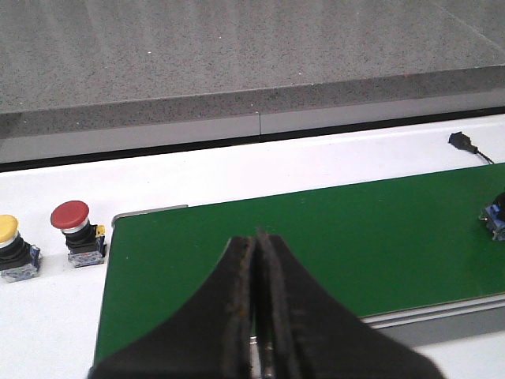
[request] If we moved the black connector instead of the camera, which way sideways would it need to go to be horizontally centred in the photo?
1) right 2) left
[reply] 2
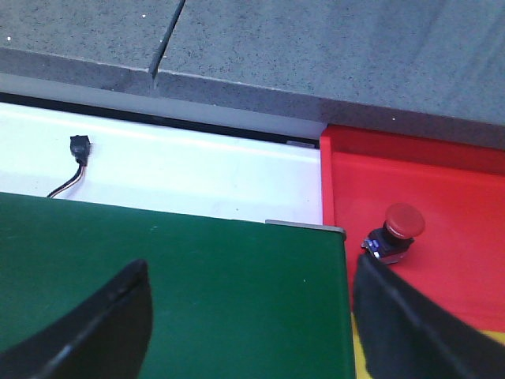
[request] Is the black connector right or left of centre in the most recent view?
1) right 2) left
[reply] 2
